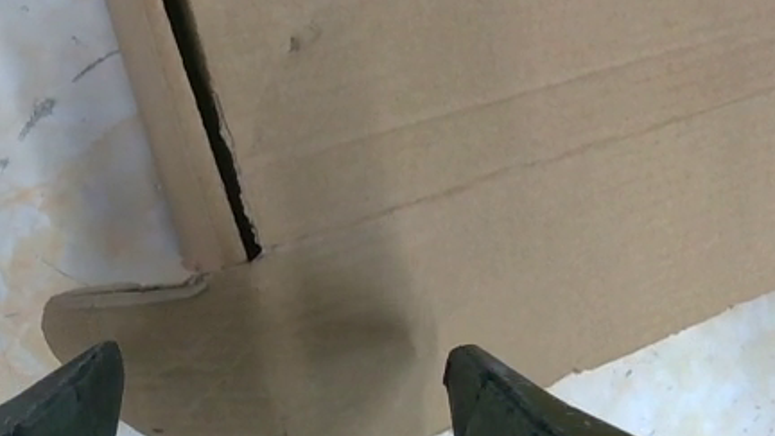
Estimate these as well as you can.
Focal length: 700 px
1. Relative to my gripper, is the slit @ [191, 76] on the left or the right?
left
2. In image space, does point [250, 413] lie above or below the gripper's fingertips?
below
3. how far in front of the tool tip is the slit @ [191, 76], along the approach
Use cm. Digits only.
3.9
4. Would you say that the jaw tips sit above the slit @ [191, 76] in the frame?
no
